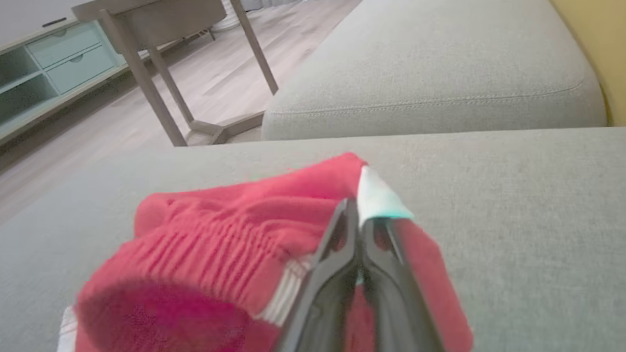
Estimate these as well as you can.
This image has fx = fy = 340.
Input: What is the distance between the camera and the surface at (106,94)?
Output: 2536 mm.
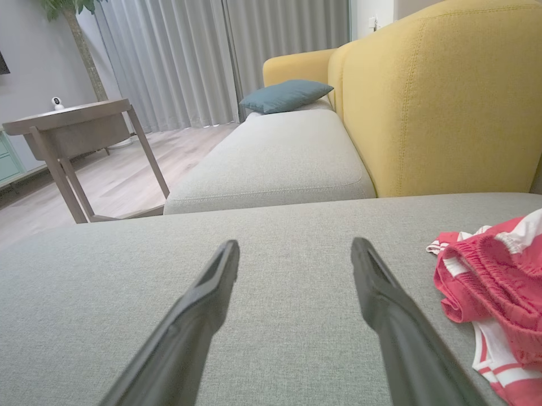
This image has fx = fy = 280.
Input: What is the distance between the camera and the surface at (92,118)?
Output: 1070 mm.
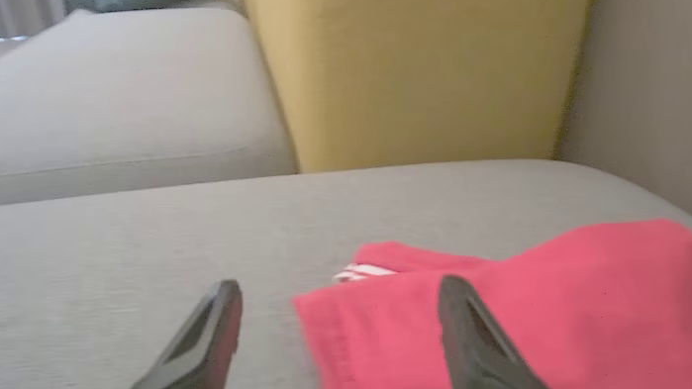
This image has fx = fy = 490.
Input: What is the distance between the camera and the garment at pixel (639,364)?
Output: 174 mm.
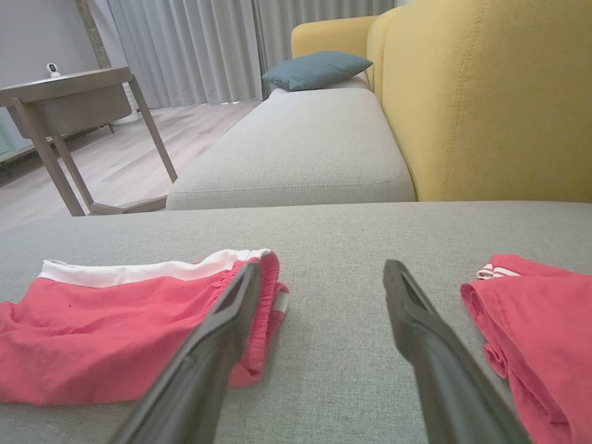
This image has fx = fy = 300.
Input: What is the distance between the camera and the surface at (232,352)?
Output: 79 mm.
